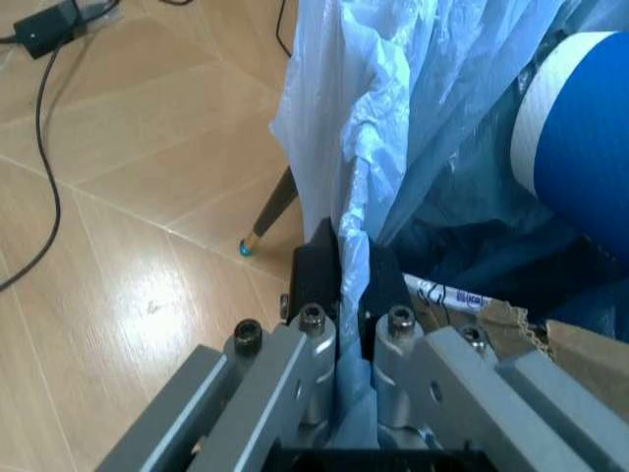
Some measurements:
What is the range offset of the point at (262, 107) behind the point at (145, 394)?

Around 25.5cm

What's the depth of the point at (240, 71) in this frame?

Around 90.0cm

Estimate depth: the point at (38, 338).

Around 60.8cm

